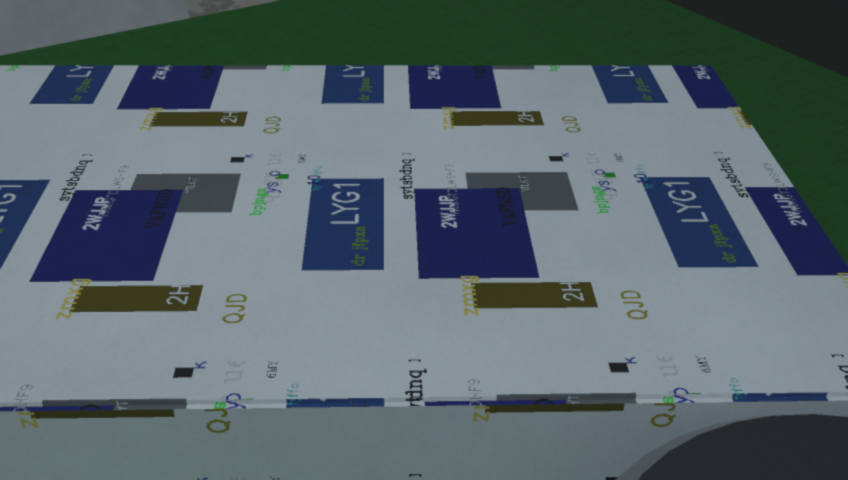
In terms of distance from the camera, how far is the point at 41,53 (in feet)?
1.18

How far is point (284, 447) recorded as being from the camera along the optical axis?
0.17 m

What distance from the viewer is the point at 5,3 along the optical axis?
1.12m

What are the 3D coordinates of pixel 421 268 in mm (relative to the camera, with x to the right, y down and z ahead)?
(0, 6, 192)

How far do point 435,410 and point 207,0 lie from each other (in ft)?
7.64

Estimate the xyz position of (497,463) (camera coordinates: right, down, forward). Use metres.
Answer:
(0.013, 0.038, 0.169)

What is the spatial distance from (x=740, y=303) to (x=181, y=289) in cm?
10.5

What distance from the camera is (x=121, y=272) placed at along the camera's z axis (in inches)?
7.47

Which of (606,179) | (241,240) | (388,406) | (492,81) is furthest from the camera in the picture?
(492,81)

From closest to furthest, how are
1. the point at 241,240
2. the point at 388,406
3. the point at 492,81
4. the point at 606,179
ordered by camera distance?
the point at 388,406
the point at 241,240
the point at 606,179
the point at 492,81

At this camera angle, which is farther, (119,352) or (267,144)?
(267,144)

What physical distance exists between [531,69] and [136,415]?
155 mm

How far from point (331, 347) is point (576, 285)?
0.161 feet

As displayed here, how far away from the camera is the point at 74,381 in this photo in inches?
6.45

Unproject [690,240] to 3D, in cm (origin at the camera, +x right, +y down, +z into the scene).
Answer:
(5.4, 0.0, 20.2)

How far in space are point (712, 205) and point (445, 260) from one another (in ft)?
0.20

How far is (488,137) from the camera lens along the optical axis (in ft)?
0.78

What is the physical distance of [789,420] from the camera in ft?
0.51

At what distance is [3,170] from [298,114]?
0.07 m

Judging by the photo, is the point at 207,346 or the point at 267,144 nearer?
the point at 207,346

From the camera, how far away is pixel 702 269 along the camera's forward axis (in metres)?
0.19

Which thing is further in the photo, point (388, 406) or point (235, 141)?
point (235, 141)

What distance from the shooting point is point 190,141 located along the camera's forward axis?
0.23 metres
